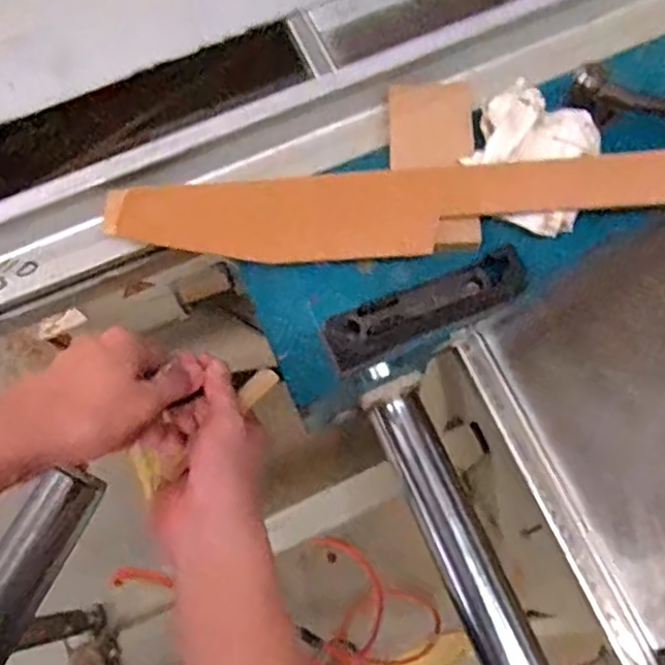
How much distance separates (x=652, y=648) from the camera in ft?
1.46

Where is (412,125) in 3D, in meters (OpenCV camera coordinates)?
(0.059, -0.153, 0.502)

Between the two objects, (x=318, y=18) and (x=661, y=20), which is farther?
(x=318, y=18)

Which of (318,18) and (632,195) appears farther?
(318,18)

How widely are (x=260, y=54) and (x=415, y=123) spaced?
8.52 inches

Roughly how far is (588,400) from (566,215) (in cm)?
14.0

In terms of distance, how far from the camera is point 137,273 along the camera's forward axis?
0.54m

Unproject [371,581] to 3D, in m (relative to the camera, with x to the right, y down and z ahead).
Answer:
(0.068, 0.437, 1.231)

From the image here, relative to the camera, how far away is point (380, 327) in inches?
17.73

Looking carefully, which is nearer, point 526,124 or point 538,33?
point 526,124

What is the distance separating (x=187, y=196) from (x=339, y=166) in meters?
0.12

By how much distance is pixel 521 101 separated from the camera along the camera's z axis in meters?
0.47

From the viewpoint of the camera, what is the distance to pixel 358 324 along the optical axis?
1.457 feet

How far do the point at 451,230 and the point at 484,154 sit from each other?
0.06 metres

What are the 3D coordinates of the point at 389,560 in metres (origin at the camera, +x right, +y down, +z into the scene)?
(0.101, 0.401, 1.235)

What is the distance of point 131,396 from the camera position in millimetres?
411

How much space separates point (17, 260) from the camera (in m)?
0.51

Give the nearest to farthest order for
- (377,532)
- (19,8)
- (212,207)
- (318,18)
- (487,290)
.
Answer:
1. (487,290)
2. (212,207)
3. (318,18)
4. (19,8)
5. (377,532)

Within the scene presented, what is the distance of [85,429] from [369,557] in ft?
3.11

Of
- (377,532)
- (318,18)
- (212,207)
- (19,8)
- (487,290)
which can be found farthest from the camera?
(377,532)

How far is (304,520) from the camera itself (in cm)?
74.4

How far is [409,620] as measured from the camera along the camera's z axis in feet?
3.97

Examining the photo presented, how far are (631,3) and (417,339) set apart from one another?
0.33m
